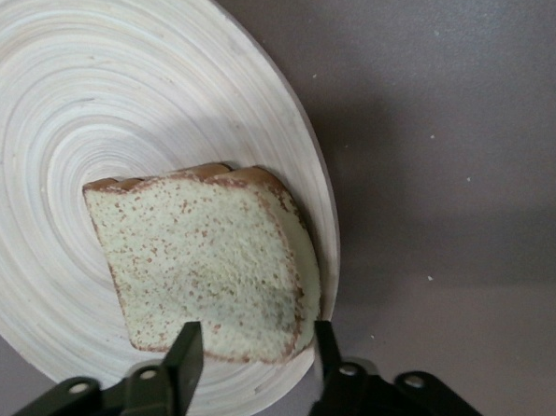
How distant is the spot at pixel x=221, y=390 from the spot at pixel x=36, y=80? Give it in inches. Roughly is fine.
9 inches
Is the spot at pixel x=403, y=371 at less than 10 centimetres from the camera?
no
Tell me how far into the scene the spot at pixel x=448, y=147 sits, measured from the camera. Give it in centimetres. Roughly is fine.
18 centimetres
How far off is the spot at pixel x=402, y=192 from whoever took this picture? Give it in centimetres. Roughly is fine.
19 centimetres
